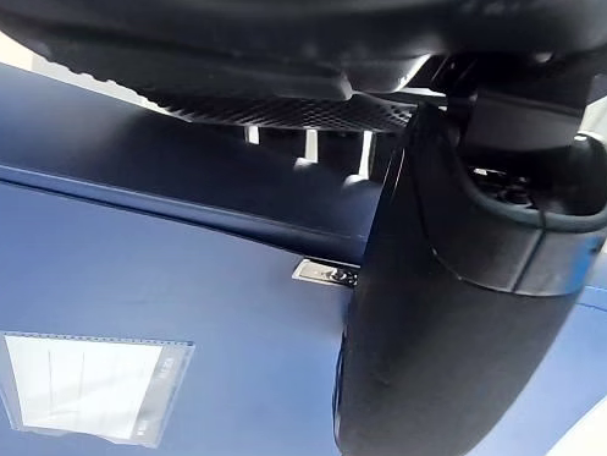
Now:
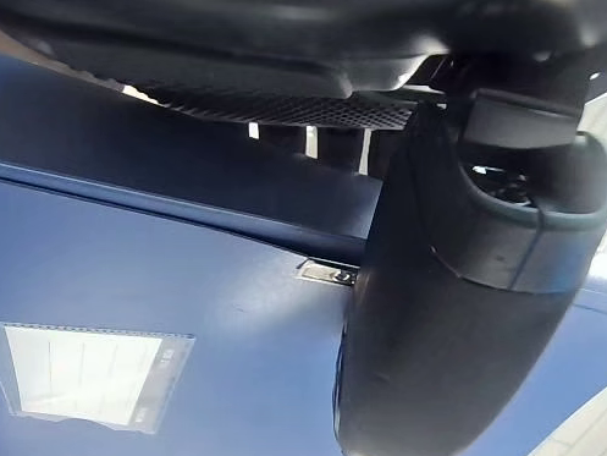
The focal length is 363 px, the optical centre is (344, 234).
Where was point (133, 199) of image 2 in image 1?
moved
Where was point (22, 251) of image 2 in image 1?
out of view
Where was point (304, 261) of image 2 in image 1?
moved
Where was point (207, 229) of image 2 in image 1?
moved
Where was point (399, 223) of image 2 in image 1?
on the gripper
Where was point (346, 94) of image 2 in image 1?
on the gripper
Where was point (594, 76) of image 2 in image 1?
on the gripper
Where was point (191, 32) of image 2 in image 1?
on the gripper
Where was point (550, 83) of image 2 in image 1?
on the gripper
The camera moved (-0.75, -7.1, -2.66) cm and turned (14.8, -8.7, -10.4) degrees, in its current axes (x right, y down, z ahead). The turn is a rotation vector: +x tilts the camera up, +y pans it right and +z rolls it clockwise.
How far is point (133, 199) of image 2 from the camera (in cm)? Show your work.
Match in image 1: it moved, so can't triangulate
Depth ≈ 8.3 cm
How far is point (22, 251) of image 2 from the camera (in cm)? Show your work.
Match in image 1: out of view, so can't triangulate
Depth ≈ 8.9 cm
